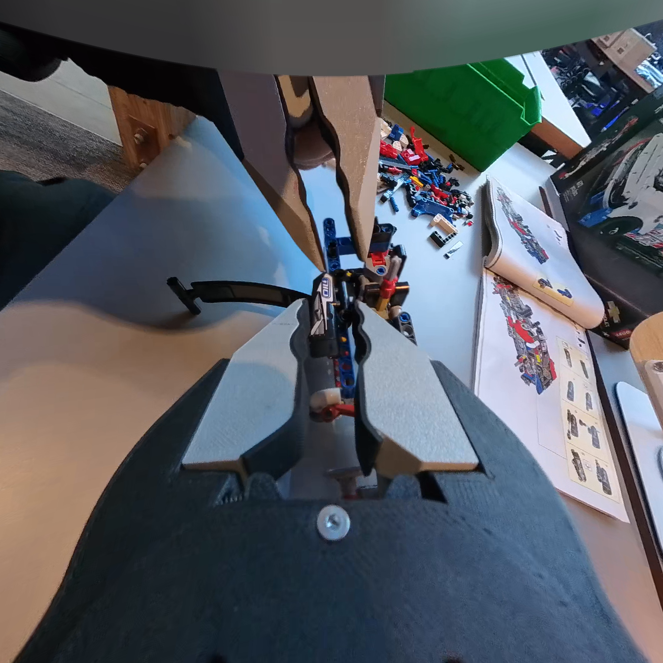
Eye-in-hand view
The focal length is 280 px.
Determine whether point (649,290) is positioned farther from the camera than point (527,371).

yes

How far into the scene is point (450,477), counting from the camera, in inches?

2.4 inches

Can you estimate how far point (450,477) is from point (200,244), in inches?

9.8 inches

